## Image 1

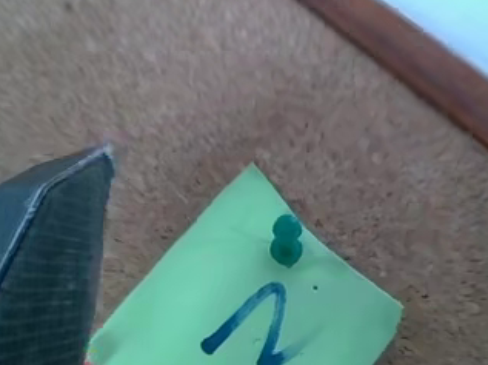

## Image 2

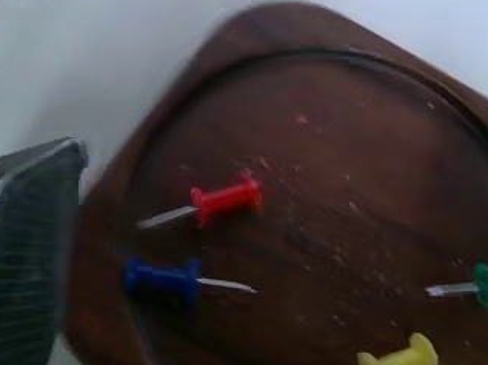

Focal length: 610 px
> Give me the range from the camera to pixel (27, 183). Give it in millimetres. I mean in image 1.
77 millimetres.
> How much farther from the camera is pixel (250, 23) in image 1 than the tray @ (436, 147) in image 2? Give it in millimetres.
43 millimetres.
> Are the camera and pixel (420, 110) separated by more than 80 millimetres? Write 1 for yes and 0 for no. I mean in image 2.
1
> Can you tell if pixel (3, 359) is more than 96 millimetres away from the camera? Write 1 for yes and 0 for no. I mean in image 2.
0
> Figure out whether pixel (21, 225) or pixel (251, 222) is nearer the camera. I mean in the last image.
Pixel (21, 225).
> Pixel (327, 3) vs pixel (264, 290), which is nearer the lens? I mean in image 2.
Pixel (264, 290).
